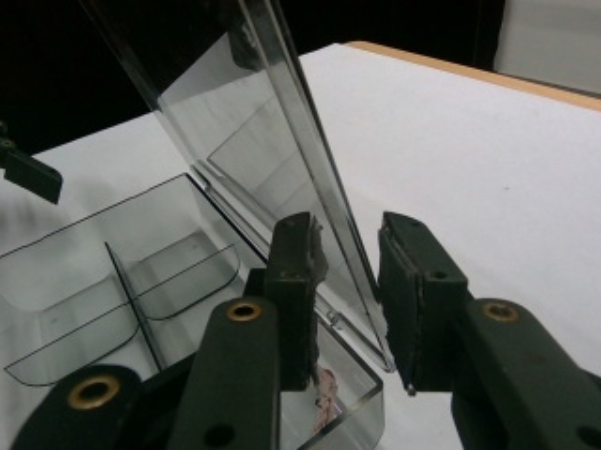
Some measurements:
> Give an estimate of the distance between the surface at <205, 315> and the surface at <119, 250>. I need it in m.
0.077 metres
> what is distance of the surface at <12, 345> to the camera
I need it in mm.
207 millimetres
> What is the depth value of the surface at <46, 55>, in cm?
84.5 centimetres
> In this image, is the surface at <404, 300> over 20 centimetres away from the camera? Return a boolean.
False
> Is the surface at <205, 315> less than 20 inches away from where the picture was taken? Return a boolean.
True
